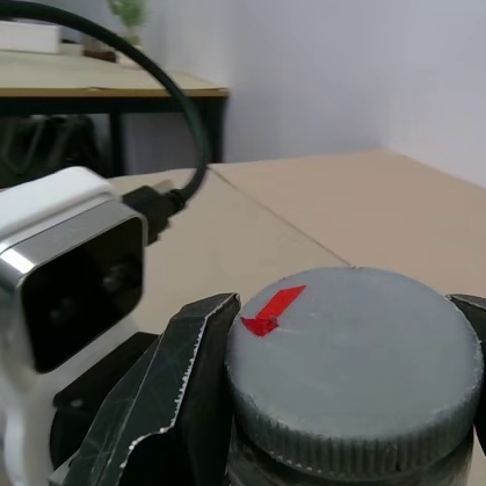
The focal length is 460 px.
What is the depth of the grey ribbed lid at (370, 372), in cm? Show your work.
Real span ≈ 4.2 cm
Edges: (227, 372), (481, 372)
Span in pixels = 481 - 227 = 254 px
Depth = focal length × real span / span in pixels = 460 × 4.2 / 254 = 7.6 cm
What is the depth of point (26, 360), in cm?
12.5
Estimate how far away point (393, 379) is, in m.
0.074
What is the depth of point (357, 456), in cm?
6.6
